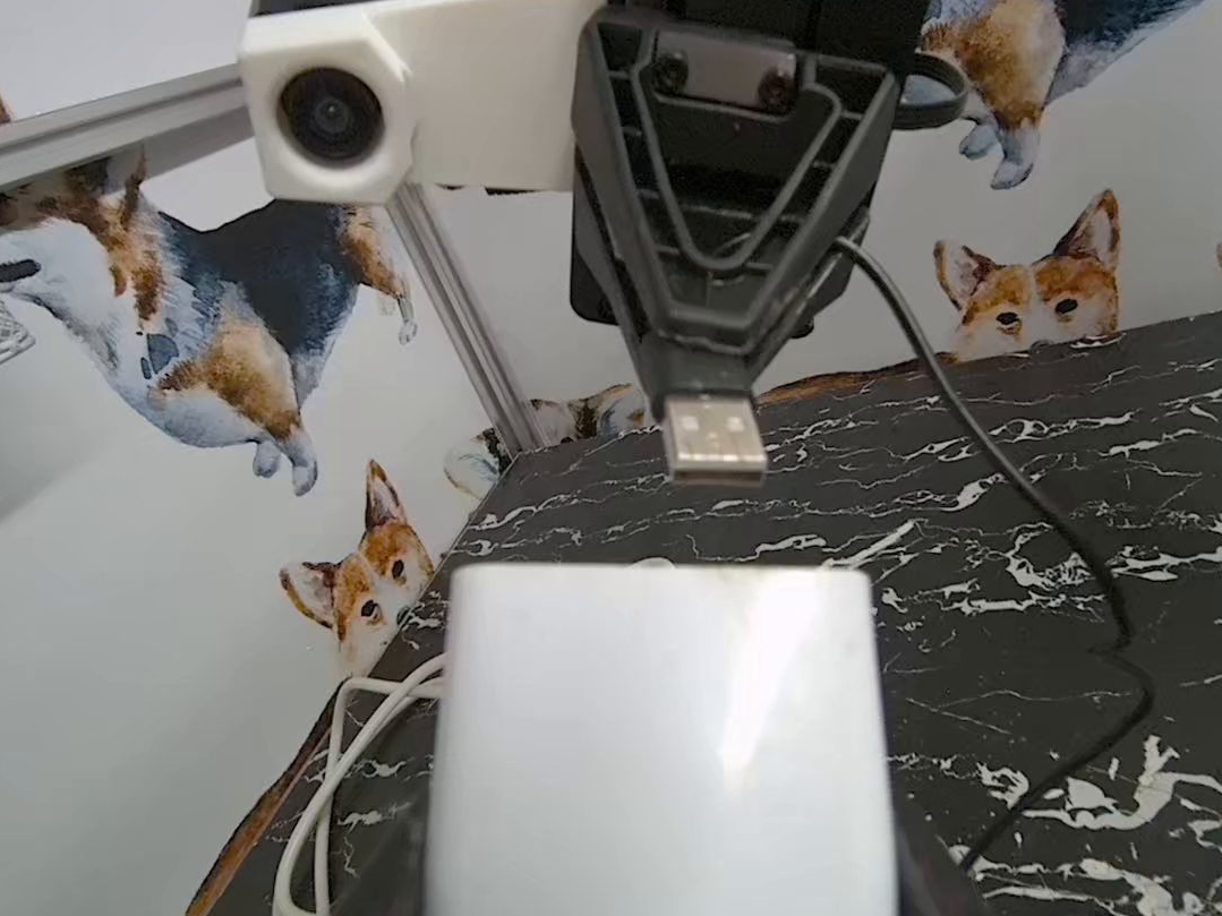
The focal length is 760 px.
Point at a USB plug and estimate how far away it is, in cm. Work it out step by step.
Location: (711, 437)
Opposite edges: (664, 436), (760, 436)
Apparent span = 760 − 664 = 96 px
True span ≈ 1.3 cm
Distance from the camera = focal length × true span / apparent span = 760 × 1.3 / 96 = 10.3 cm
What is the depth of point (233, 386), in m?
0.60
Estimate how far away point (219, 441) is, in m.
0.58
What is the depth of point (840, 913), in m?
0.07
